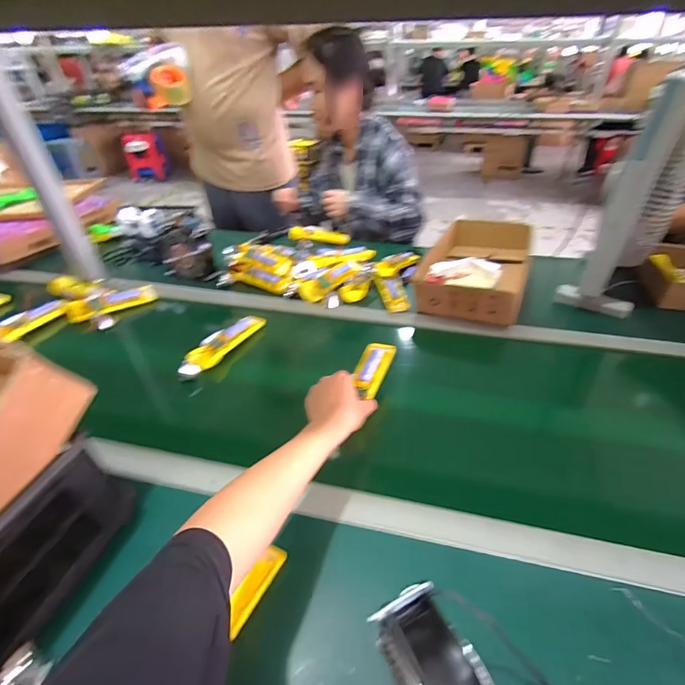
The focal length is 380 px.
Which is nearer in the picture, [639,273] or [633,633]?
[633,633]

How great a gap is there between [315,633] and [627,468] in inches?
33.27

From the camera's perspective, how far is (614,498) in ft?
2.82

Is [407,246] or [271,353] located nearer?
[407,246]

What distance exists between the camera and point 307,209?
135.5 cm

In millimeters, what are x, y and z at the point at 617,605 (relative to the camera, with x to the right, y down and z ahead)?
(284, 270, 361)

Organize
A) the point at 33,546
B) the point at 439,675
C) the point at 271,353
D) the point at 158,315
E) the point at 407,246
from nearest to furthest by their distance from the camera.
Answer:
1. the point at 439,675
2. the point at 33,546
3. the point at 158,315
4. the point at 407,246
5. the point at 271,353

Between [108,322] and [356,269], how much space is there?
21.53 inches

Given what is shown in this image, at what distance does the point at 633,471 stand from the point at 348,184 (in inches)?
43.98

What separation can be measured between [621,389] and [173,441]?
1403 mm

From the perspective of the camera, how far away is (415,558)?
0.42 meters

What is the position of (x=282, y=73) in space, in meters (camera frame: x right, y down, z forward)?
(-0.177, -0.825, 1.238)

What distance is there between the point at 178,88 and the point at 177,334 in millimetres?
665

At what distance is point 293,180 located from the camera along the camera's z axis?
152.3 cm

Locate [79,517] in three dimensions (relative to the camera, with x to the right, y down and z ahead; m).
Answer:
(-0.285, 0.193, 0.441)

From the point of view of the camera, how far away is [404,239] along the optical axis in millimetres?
1185

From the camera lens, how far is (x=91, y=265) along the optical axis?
97.3 cm

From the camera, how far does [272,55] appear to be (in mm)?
1220

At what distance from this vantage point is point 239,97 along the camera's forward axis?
124.6 centimetres

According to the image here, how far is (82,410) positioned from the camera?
43.7cm

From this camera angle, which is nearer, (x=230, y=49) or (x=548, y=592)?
(x=548, y=592)

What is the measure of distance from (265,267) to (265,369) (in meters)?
1.15

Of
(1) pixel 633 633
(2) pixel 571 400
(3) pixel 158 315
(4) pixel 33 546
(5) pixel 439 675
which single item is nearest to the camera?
(5) pixel 439 675
